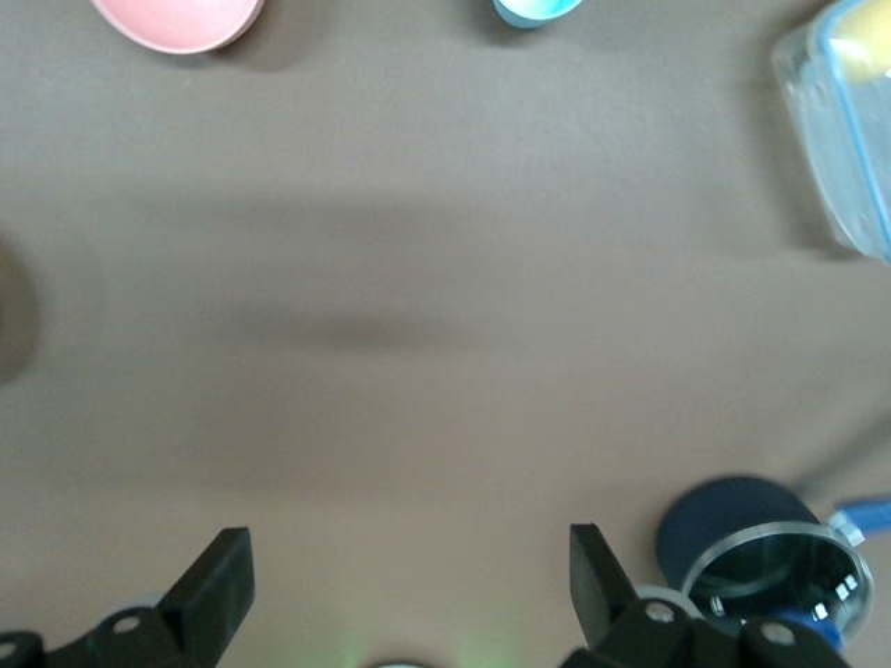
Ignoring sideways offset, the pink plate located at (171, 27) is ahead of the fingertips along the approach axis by 28.6 centimetres.
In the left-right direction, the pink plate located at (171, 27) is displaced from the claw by 20.2 centimetres to the left.
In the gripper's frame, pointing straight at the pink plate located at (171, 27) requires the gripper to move up.
